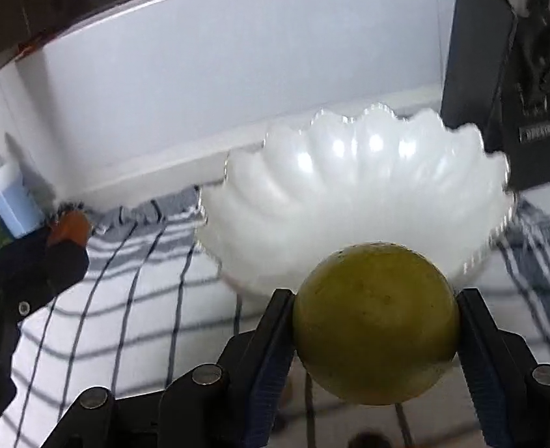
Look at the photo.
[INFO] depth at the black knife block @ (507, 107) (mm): 316
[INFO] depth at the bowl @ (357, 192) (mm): 425
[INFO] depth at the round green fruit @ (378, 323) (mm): 91
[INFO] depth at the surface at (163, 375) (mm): 319
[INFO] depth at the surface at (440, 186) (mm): 376
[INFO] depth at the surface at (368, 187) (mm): 425
